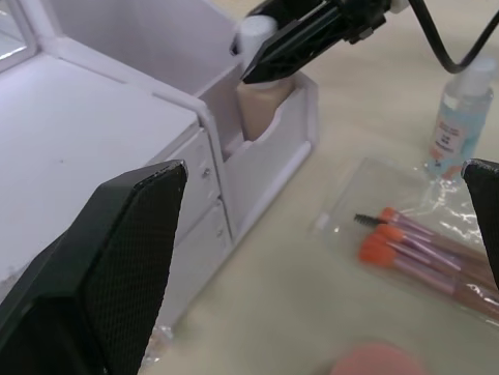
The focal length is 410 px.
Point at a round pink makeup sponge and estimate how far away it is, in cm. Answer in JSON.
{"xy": [375, 366], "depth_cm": 20.8}
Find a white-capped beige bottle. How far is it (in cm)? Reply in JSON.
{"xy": [260, 99], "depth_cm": 28.5}
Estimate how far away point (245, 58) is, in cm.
26.9
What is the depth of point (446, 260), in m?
0.255
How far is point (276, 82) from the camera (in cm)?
29.0
